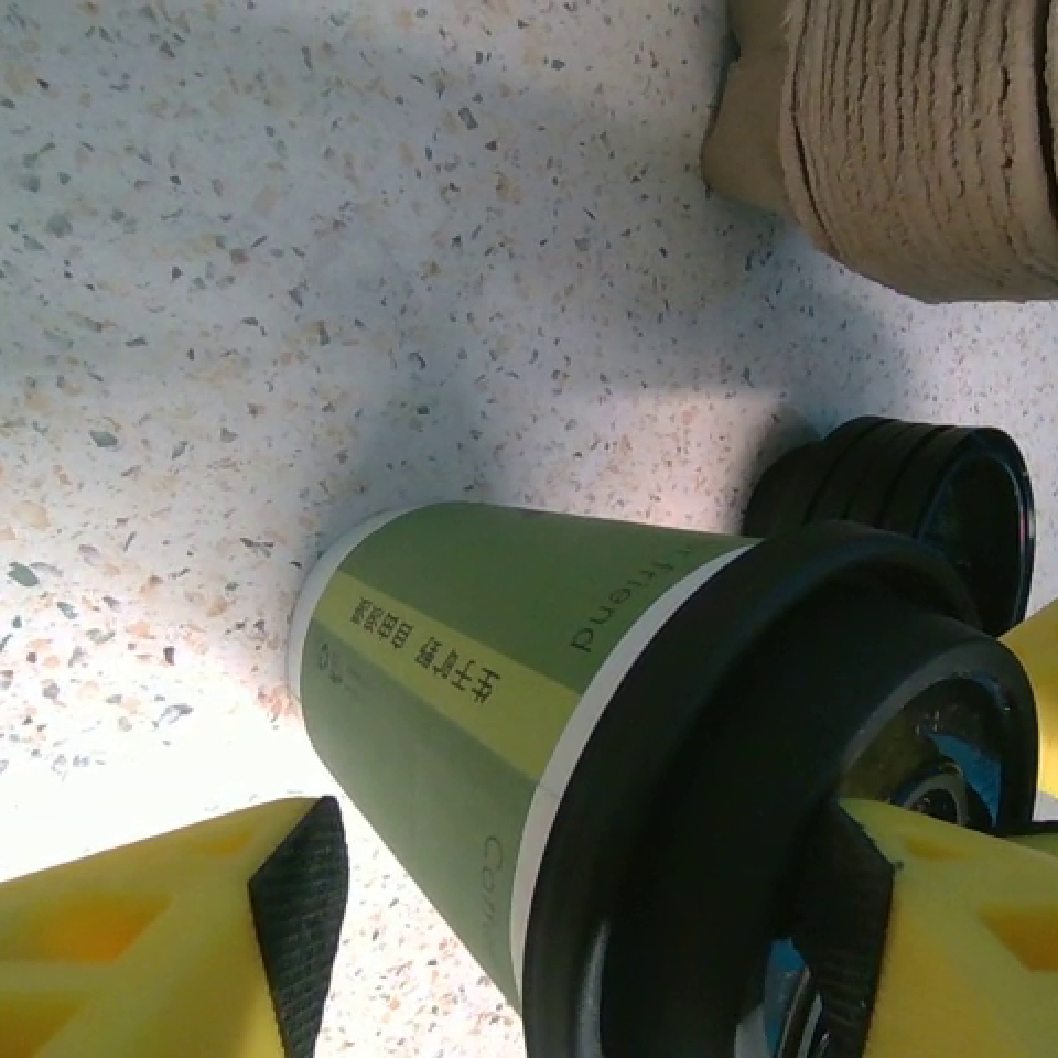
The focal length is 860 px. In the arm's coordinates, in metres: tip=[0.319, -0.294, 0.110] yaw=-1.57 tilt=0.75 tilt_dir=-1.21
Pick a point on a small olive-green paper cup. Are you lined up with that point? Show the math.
Small olive-green paper cup: at (470, 684)
Going straight down, the gripper lands at: (569, 843)
Error right in the image ≈ 0.007 m (measured parallel to the ground, though from here the point appears left of the landing spot)
Error up in the image ≈ 0.007 m
Image right, in the arm's axes = (cos(yaw), sin(yaw)) = (cos(-1.57), sin(-1.57)) = (0.001, -1.000)
Image up, in the arm's axes = (-sin(yaw), cos(yaw)) = (1.000, 0.001)
Move = error right * image right + error up * image up = 0.007 * (0.001, -1.000) + 0.007 * (1.000, 0.001) = (0.007, -0.007) m
Goal = tip + move = (0.319, -0.294) + (0.007, -0.007) = (0.326, -0.301) m
Length of the move = sqrt(0.007^2 + (-0.007)^2) = 0.010 m
Lined up (within 0.02 m)? 0.010 < 0.02, so yes
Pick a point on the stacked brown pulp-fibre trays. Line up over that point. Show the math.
Stacked brown pulp-fibre trays: at (933, 133)
Going straight down, the gripper lands at: (569, 843)
Error right in the image ≈ 0.109 m
Error up in the image ≈ 0.090 m
Image right, in the arm's axes = (cos(yaw), sin(yaw)) = (cos(-1.57), sin(-1.57)) = (0.001, -1.000)
Image up, in the arm's axes = (-sin(yaw), cos(yaw)) = (1.000, 0.001)
Move = error right * image right + error up * image up = 0.109 * (0.001, -1.000) + 0.090 * (1.000, 0.001) = (0.090, -0.109) m
Goal = tip + move = (0.319, -0.294) + (0.090, -0.109) = (0.409, -0.403) m
Length of the move = sqrt(0.090^2 + (-0.109)^2) = 0.141 m
Already lined up (within 0.02 m)? 0.141 >= 0.02, so no
